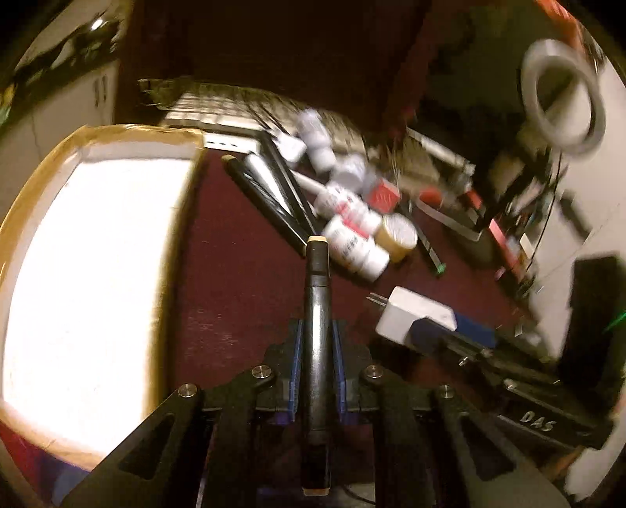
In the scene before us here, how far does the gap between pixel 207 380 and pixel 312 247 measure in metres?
0.109

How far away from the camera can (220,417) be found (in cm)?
5.4

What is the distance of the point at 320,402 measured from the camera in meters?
0.085

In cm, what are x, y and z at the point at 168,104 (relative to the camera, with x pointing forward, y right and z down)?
(27.2, -23.3, -25.2)

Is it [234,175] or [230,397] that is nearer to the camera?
[230,397]

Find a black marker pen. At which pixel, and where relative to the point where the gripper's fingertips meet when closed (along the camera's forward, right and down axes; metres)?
(318, 313), offset (-0.019, 0.003, -0.011)

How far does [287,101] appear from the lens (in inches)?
13.21

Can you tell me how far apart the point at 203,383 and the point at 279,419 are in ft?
0.311

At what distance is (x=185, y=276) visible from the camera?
16.4 cm

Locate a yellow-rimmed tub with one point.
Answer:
(399,235)

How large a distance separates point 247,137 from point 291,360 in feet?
0.897

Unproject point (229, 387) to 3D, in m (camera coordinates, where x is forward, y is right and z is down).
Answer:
(0.068, -0.028, 0.042)

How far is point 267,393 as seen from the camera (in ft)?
0.227

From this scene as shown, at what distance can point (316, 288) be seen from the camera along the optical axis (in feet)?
0.395

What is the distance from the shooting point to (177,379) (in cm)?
12.5

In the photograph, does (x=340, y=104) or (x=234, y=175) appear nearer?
(x=234, y=175)

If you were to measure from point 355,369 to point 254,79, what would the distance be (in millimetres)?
411

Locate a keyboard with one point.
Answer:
[215,110]

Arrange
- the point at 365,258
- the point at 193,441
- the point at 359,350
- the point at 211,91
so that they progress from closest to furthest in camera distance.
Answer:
the point at 193,441 < the point at 359,350 < the point at 365,258 < the point at 211,91

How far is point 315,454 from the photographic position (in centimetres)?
6.9
